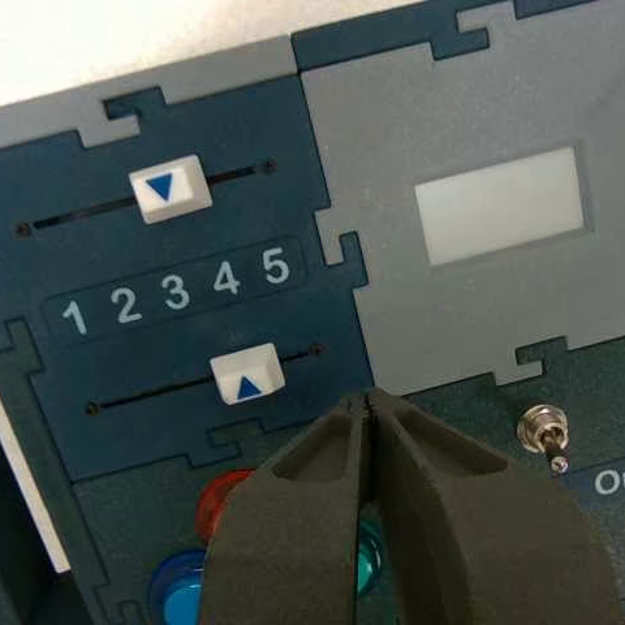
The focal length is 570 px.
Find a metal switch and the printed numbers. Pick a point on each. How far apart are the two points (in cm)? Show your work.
Metal switch: pixel (544, 431), depth ≈ 17.9 cm
Printed numbers: pixel (176, 291), depth ≈ 16.4 cm
Offset in the image plane ≈ 12.1 cm
Depth offset = 17.9 - 16.4 = 1.5 cm
Straight-line distance = sqrt(offset in the image plane^2 + depth offset^2) = sqrt(12.1^2 + 1.5^2) = 12.2 cm
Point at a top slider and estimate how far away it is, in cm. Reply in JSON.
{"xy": [171, 189], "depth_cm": 14.3}
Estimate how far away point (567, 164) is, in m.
0.166
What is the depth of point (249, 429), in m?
0.176
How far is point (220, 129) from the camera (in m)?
0.156
